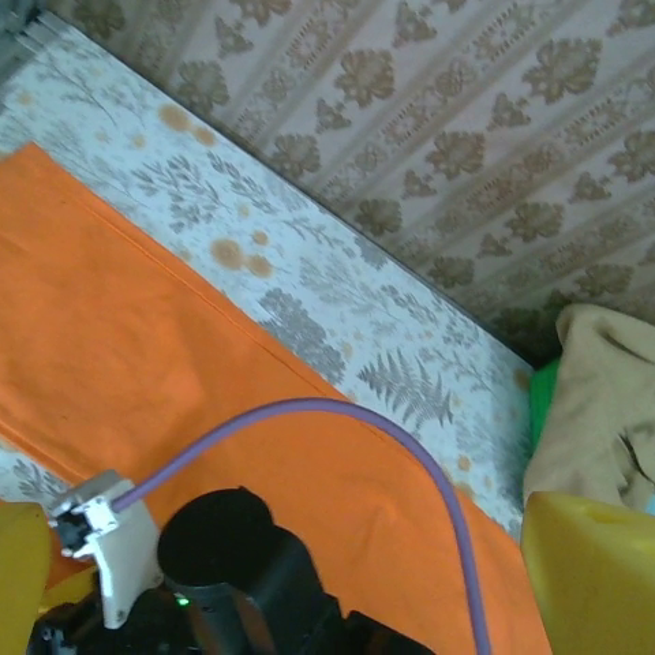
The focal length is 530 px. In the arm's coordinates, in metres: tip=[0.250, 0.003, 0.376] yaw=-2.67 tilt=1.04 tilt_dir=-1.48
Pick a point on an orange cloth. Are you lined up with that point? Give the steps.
Orange cloth: pixel (26, 300)
Spot straight below the gripper: (5, 584)
Error right in the picture ≈ -0.028 m (measured in the arm's xy plane; from this camera angle, the point appears right of the landing spot)
Error up in the picture ≈ 0.218 m
Picture right, in the arm's axes = (cos(yaw), sin(yaw)) = (cos(-2.67), sin(-2.67)) = (-0.891, -0.454)
Picture up, in the arm's axes = (-sin(yaw), cos(yaw)) = (0.454, -0.891)
Move = error right · picture right + error up · picture up = -0.028 · (-0.891, -0.454) + 0.218 · (0.454, -0.891) = (0.124, -0.182) m
Target = tip + move = (0.250, 0.003) + (0.124, -0.182) = (0.374, -0.179) m
Distance to move = √(0.124² + (-0.182)²) = 0.220 m
Lined up (within 0.02 m)? 0.220 ≥ 0.02, so no
